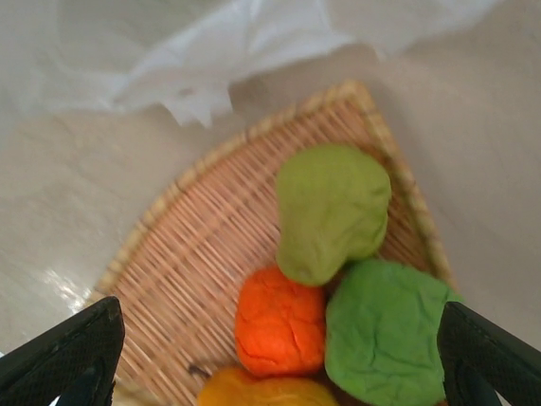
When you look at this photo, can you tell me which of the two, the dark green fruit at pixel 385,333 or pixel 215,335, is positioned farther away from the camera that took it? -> pixel 215,335
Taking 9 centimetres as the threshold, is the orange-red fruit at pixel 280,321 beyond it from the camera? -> Yes.
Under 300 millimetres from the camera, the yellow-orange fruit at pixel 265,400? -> Yes.
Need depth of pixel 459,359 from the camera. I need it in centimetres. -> 8.6
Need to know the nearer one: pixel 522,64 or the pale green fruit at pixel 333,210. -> pale green fruit at pixel 333,210
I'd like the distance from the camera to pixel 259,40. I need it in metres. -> 0.192
